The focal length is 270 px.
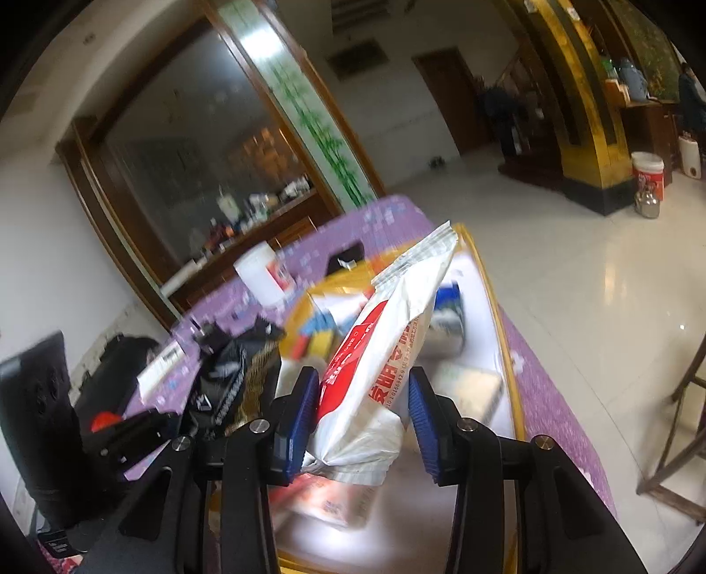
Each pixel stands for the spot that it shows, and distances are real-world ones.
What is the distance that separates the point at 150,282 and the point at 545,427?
7.153 feet

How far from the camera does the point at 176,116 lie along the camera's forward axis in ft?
3.372

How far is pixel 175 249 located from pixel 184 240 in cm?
10.5

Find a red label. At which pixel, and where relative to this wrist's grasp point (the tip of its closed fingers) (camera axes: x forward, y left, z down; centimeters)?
[354,358], offset (-2.4, 0.3, -1.5)

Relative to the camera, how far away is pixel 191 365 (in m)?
0.503

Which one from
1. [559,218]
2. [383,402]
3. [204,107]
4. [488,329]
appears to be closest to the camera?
[383,402]

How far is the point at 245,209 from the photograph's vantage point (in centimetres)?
139.6

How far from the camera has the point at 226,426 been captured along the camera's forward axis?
0.449ft

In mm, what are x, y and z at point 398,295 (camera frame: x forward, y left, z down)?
(110, -16, -4)

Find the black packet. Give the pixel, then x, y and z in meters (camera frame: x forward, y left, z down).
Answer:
(230,380), at (0.141, 0.075, 0.044)

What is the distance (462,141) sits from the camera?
3948mm

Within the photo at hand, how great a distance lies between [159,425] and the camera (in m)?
0.135

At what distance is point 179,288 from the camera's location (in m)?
1.456

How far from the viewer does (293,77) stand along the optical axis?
102.3 cm

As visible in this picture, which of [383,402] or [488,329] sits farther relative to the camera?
[488,329]

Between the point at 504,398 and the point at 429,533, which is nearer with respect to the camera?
the point at 429,533

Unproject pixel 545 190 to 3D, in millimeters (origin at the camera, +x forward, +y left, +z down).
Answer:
(1854, -1651, -1006)

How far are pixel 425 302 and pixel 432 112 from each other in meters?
4.966

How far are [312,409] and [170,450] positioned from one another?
0.057 m
